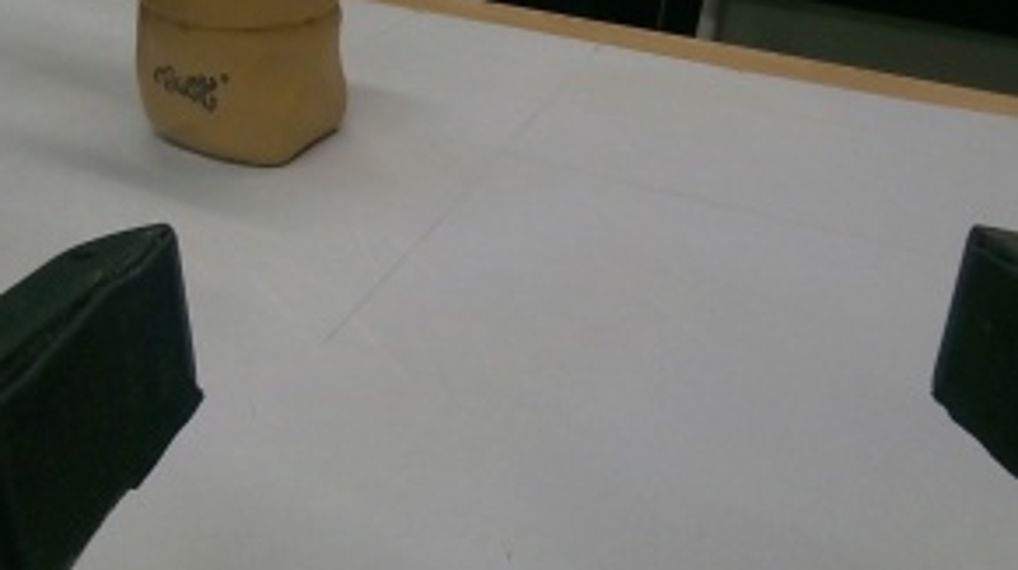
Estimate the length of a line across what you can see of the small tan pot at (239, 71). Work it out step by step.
True size ≈ 7.7 cm
Edge pixels: (138, 47), (337, 47)
Size in the image = 337 − 138 = 199 px
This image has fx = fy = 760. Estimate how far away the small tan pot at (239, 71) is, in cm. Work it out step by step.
Distance = focal length × true size / size in the image = 760 × 7.7 / 199 = 29.4 cm
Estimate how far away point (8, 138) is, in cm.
32.0
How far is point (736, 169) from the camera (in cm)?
32.4
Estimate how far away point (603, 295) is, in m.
0.249
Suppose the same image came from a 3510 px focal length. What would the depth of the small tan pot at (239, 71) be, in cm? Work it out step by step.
Distance = focal length × true size / size in the image = 3510 × 7.7 / 199 = 135.8 cm
